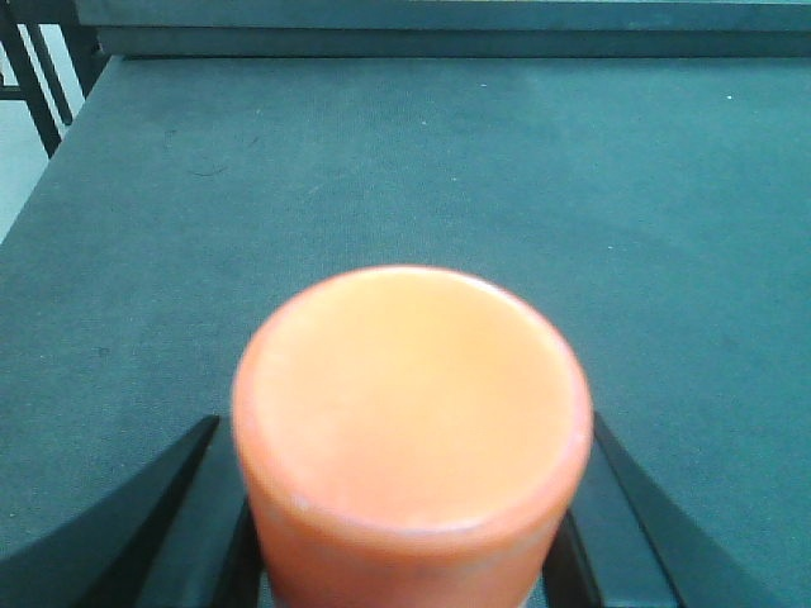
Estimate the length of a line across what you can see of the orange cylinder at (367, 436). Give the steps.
Real size ≈ 4.5 cm
Endpoints: (235, 436), (592, 436)
Apparent size = 592 - 235 = 357 px
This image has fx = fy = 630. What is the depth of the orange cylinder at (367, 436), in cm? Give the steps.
Distance = focal length * real size / apparent size = 630 * 4.5 / 357 = 7.9 cm
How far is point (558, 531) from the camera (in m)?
0.084
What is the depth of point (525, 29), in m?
0.833
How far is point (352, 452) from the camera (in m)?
0.076
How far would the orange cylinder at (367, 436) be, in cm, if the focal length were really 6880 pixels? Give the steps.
Distance = focal length * real size / apparent size = 6880 * 4.5 / 357 = 86.7 cm
